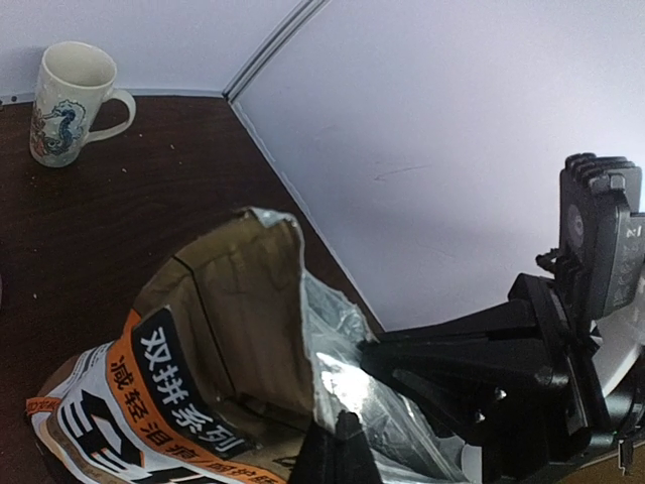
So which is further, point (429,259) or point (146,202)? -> point (429,259)
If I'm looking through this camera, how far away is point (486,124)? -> approximately 21.3 in
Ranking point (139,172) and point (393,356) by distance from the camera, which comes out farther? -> point (139,172)
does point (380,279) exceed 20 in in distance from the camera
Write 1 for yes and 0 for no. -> 1
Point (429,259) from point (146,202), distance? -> approximately 20.6 in
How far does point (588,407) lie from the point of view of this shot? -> approximately 3.8 in
